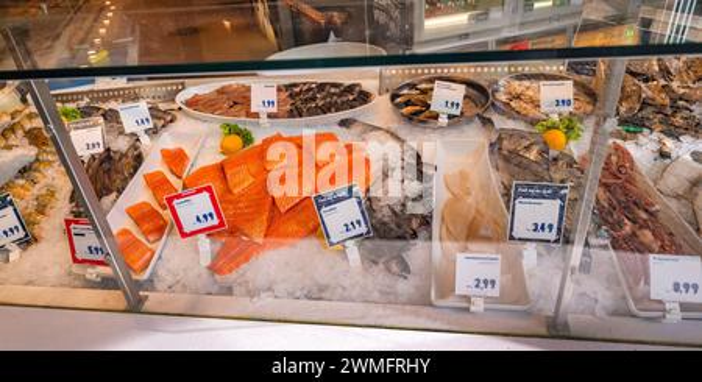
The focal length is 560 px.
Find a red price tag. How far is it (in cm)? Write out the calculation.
Pixel: (197, 211)
Edges: (166, 201), (225, 220)
Apparent size = √((225 − 166)² + (220 − 201)²) = 62 px
Physical size ≈ 13.3 cm
Distance from the camera = focal length × physical size ÷ apparent size = 560 × 13.3 ÷ 62 = 120.1 cm
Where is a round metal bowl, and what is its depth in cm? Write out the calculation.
Pixel: (538, 77)
Edges: (493, 97), (592, 88)
Apparent size = √((592 − 493)² + (97 − 88)²) = 99 px
Physical size ≈ 28.5 cm
Distance from the camera = focal length × physical size ÷ apparent size = 560 × 28.5 ÷ 99 = 161.2 cm
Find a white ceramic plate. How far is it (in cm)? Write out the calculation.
Pixel: (270, 120)
Edges: (177, 102), (368, 109)
Apparent size = √((368 − 177)² + (109 − 102)²) = 191 px
Physical size ≈ 55.1 cm
Distance from the camera = focal length × physical size ÷ apparent size = 560 × 55.1 ÷ 191 = 161.5 cm
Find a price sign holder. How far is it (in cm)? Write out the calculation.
Pixel: (343, 220)
Edges: (336, 189), (359, 268)
Apparent size = √((359 − 336)² + (268 − 189)²) = 82 px
Physical size ≈ 16.8 cm
Distance from the camera = focal length × physical size ÷ apparent size = 560 × 16.8 ÷ 82 = 114.7 cm
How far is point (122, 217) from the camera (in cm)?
136.0
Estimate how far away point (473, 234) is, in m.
1.235
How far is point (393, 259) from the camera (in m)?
1.228
